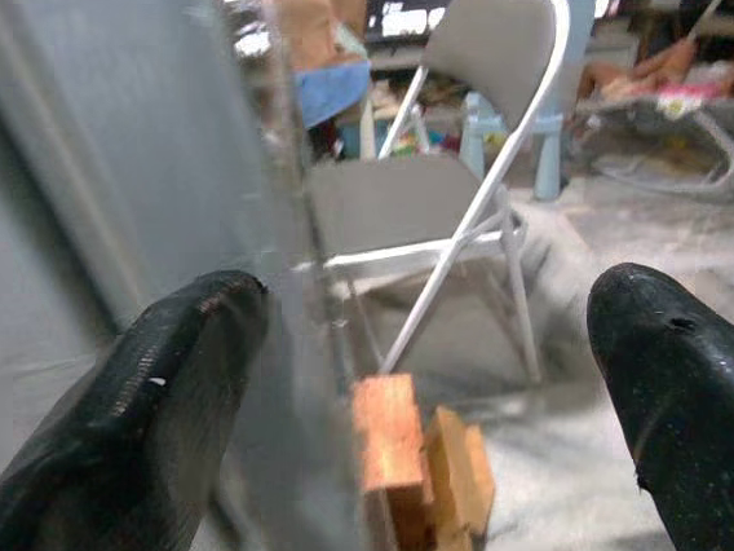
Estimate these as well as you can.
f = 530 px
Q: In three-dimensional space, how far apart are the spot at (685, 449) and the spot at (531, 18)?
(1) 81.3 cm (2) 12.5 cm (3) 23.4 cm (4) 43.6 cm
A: 1
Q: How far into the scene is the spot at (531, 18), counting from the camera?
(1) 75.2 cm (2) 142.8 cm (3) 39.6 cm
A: 1
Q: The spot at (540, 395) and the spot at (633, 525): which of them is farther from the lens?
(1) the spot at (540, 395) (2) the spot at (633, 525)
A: 1
